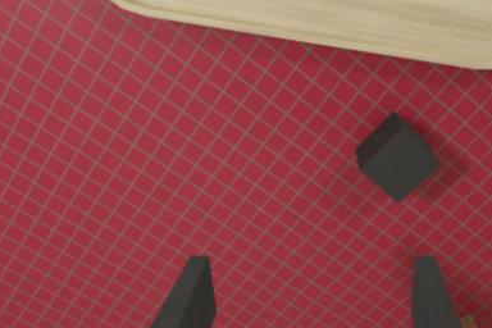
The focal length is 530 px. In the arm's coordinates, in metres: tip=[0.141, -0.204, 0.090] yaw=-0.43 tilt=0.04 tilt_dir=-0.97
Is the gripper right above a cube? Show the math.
Cube: pixel (396, 158)
Going straight down, the gripper lands at: (314, 156)
Error right in the image ≈ 0.037 m
Error up in the image ≈ 0.009 m
Image right, in the arm's axes = (cos(yaw), sin(yaw)) = (cos(-0.43), sin(-0.43)) = (0.909, -0.417)
Image up, in the arm's axes = (-sin(yaw), cos(yaw)) = (0.417, 0.909)
Move = error right · image right + error up · image up = 0.037 · (0.909, -0.417) + 0.009 · (0.417, 0.909) = (0.037, -0.007) m
Target = tip + move = (0.141, -0.204) + (0.037, -0.007) = (0.178, -0.211) m
Length of the move = √(0.037² + (-0.007)²) = 0.038 m
Lined up (within 0.02 m)? 0.038 ≥ 0.02, so no
